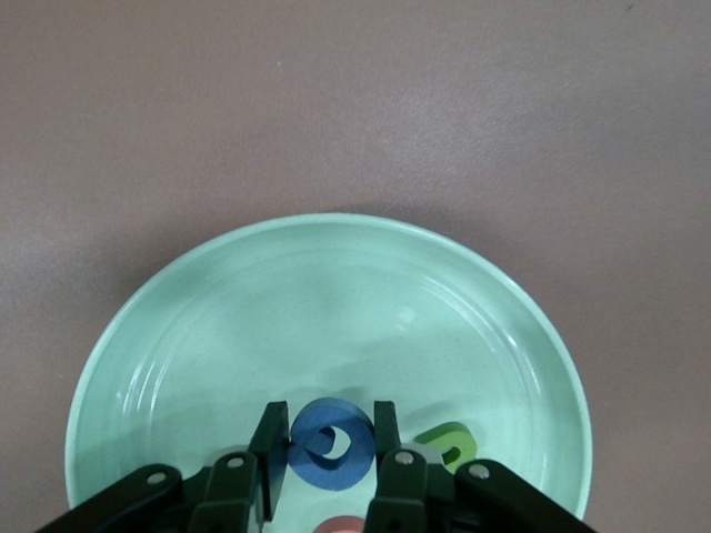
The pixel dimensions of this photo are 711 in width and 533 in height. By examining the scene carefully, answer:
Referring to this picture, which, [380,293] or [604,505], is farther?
[604,505]

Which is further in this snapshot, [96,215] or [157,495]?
[96,215]

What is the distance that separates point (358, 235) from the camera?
0.16m

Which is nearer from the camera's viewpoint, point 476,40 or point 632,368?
point 476,40

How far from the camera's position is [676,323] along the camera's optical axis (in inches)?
7.14

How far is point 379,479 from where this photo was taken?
109 mm

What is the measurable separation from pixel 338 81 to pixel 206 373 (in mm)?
129

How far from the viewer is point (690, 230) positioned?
0.18 metres

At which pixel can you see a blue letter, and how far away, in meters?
(331,445), 0.151 meters

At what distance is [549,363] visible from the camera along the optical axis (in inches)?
6.47

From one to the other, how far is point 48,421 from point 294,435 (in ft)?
0.38

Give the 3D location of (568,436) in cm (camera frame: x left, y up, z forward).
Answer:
(-8.3, -6.7, 16.8)

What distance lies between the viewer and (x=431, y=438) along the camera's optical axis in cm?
17.8

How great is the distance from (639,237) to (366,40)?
5.33 inches

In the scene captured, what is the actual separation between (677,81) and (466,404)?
154 millimetres

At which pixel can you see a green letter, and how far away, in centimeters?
(449, 445), 17.8 centimeters

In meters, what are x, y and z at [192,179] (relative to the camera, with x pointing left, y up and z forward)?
(0.065, 0.035, 0.168)

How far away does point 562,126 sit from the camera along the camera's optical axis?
168 millimetres

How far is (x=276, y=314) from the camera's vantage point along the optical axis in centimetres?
17.4
